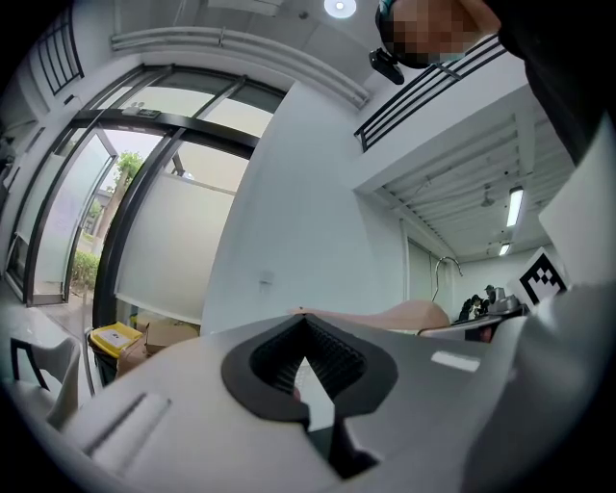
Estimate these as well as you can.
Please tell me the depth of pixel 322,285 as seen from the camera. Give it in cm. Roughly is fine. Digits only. 123
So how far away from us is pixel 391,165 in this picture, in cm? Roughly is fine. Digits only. 134
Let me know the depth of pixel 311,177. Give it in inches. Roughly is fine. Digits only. 56
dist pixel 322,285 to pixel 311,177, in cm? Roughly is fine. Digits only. 107
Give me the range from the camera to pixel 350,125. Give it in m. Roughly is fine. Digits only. 2.21
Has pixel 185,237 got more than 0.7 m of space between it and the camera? yes
